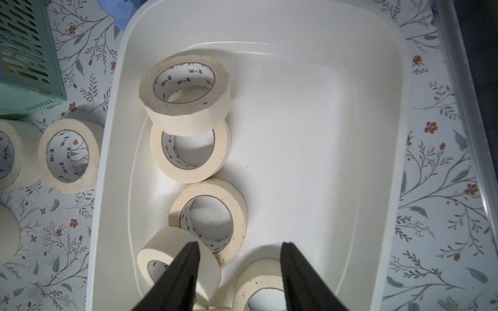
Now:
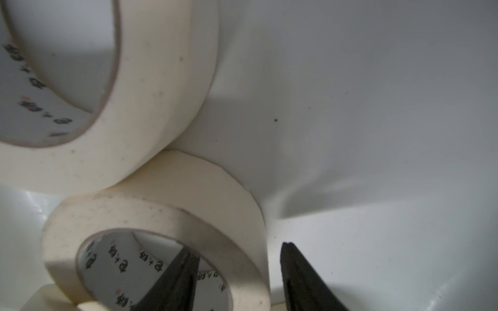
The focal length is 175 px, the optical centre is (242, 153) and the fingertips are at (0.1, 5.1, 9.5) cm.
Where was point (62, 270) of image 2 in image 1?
[174, 216]
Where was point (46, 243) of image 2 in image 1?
[174, 204]
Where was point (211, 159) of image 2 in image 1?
[225, 180]
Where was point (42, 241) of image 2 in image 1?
[173, 203]
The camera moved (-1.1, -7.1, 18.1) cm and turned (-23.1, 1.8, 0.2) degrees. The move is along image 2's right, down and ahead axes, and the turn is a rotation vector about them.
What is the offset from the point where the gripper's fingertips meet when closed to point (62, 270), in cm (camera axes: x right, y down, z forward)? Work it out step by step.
Same point in image 1: (174, 216)
Lens distortion: small
With the camera's turn undone = (174, 216) rotated by (23.1, -1.8, -0.2) degrees = (172, 143)
Shift in y = 143 - 270 = -127 px
Pixels from centre = 143 - 153 = -10 px
Depth = (focal length * move down - pixels from centre * move ahead) / shift = (175 * (-7.1) - (-10) * 18.1) / (-127) = (-1242.5 - (-181)) / (-127) = -1061.5 / (-127) = 8.4 cm
Right of the camera ≈ -8.7 cm
Down from the camera ≈ 5.3 cm
Offset = (right, down, depth) - fingertips = (-8.7, 5.3, 8.4) - (0.1, 5.1, 9.5) = (-8.8, 0.2, -1.1) cm
Between the fingers? no
